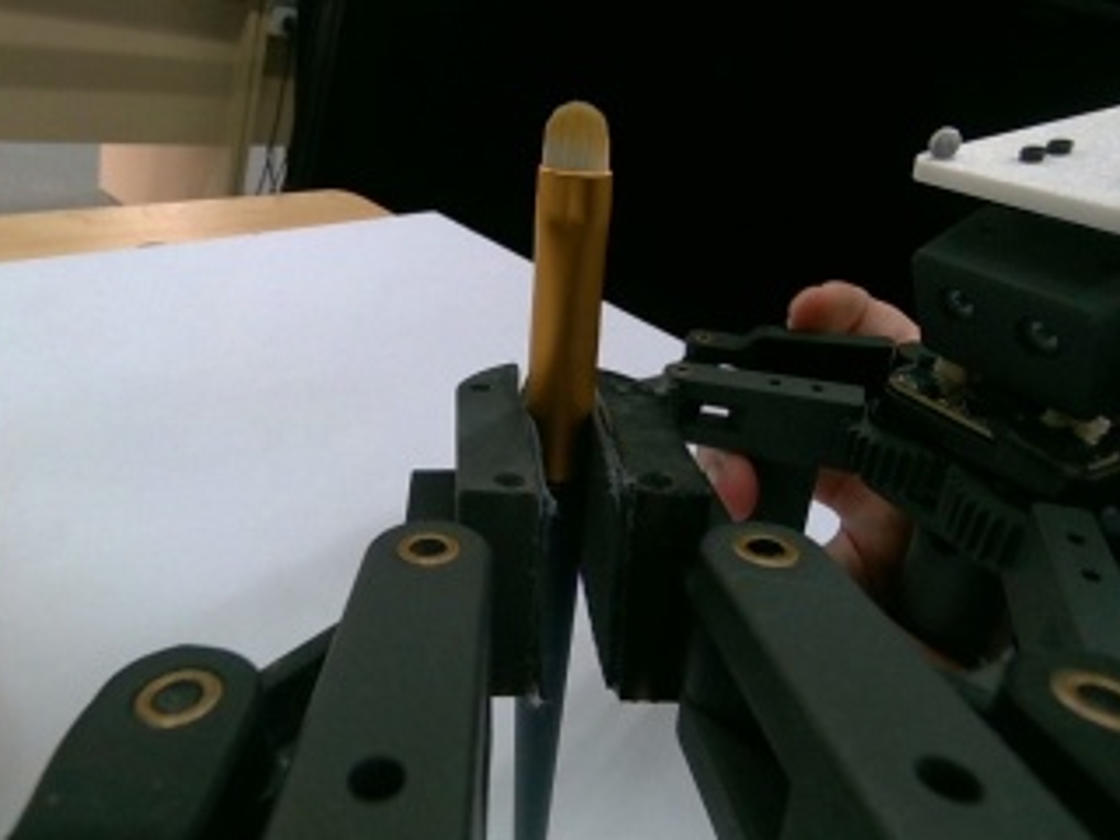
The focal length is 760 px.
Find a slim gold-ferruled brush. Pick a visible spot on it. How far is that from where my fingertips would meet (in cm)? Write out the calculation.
Where the fingertips would meet: at (541, 463), depth ≈ 11.2 cm
Slim gold-ferruled brush: at (572, 201), depth ≈ 8.8 cm
Ahead = object depth - fingertip depth = 8.8 - 11.2 = -2.4 cm
Right of the fingertips ≈ 0.1 cm
Down from the fingertips ≈ -3.2 cm
Distance = √(ahead² + right² + down²) = √((-2.4)² + 0.1² + (-3.2)²) = 4.0 cm
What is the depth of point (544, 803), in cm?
11.5
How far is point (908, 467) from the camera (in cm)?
16.6
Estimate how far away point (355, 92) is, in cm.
142.6
